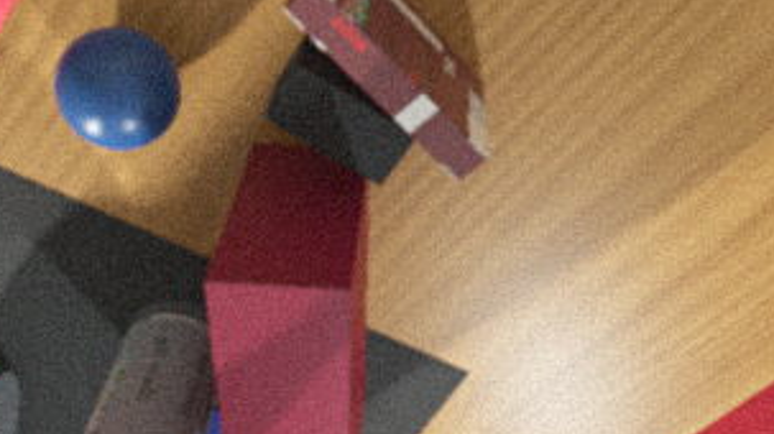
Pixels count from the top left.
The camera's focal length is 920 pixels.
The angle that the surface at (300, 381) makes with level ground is 0°.
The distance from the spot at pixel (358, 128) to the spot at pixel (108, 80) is 12.8 cm.
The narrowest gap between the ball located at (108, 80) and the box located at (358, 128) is 4.6 cm.
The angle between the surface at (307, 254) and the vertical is 0°.
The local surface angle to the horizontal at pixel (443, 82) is 90°.
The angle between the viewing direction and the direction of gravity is 33°.
